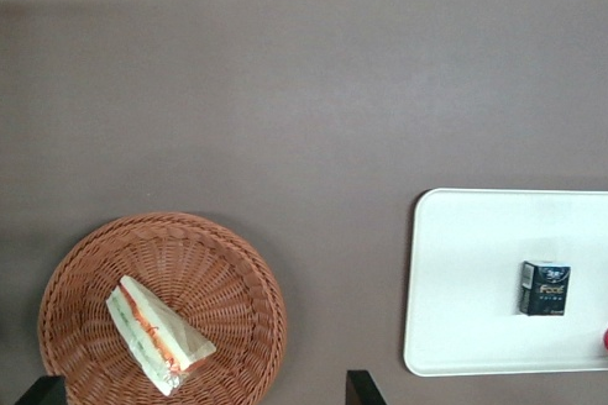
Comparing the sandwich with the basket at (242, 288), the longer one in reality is the basket.
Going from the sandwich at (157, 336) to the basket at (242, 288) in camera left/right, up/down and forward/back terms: 8.9cm right, 4.1cm up and 8.5cm forward.
